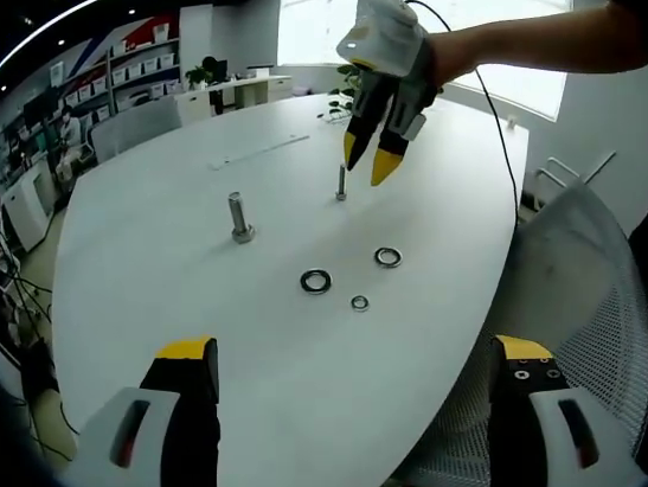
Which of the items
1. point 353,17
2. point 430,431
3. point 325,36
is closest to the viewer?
point 430,431

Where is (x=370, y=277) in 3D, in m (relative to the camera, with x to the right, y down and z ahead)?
(0.053, 0.040, 0.282)

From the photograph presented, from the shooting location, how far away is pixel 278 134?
2.234 ft

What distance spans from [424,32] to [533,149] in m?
2.37

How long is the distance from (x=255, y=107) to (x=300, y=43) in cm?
286.0

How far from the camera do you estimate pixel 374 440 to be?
151 mm

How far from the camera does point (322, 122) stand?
30.85 inches

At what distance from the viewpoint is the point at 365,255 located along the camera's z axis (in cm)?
31.0

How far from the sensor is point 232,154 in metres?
0.57

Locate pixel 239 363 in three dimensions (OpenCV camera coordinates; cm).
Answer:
(-7.9, 11.0, 20.4)

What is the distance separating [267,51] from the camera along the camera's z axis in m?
3.19

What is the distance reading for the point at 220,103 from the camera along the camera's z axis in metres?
2.54

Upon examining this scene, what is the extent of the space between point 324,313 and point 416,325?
0.10 m

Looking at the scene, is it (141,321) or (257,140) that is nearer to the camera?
(141,321)

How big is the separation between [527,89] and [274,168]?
7.814ft

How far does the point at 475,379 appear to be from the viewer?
174 millimetres

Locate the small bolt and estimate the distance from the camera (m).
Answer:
(341, 180), 0.386 m

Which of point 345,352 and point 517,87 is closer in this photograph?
point 345,352
